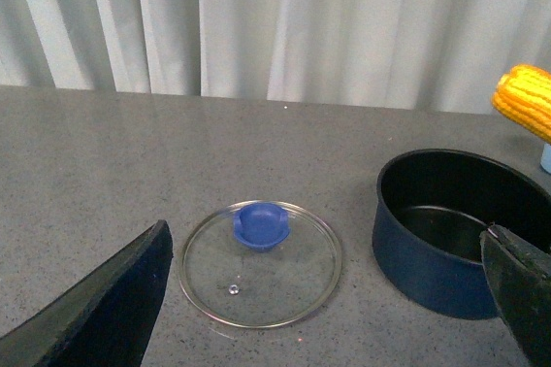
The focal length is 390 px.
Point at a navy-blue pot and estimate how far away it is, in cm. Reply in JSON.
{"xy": [439, 195], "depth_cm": 46.5}
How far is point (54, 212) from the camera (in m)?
0.470
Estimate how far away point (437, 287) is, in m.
0.338
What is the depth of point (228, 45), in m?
0.685
